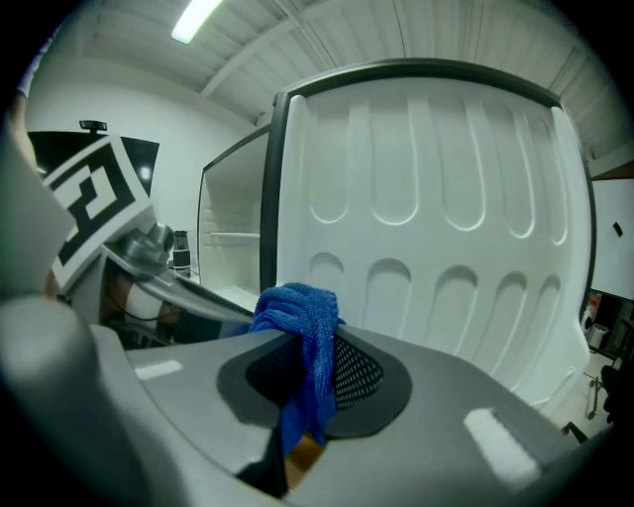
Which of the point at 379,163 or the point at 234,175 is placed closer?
the point at 379,163

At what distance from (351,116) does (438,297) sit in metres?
0.192

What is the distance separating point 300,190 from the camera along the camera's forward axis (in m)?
0.146

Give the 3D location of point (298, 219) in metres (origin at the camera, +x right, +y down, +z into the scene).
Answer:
(-0.021, -0.031, 0.149)

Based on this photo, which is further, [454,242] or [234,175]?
[234,175]

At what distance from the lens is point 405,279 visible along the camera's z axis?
11.6cm

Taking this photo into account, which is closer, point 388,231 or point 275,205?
point 388,231

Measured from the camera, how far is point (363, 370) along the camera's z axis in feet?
0.202

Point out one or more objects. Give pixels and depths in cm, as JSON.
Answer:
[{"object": "blue cloth", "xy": [300, 315], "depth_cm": 8.9}]

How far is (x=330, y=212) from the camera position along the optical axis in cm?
14.1

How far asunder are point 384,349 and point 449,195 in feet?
0.405

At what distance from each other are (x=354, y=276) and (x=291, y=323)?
73 mm

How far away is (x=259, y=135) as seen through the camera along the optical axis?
0.242 m

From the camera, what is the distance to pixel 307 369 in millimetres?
81

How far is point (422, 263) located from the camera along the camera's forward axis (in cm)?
10.9

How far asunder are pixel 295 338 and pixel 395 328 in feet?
0.314

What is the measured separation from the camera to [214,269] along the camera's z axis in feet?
1.470

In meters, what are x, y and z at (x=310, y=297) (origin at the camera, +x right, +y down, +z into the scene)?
(-0.006, 0.031, 0.095)
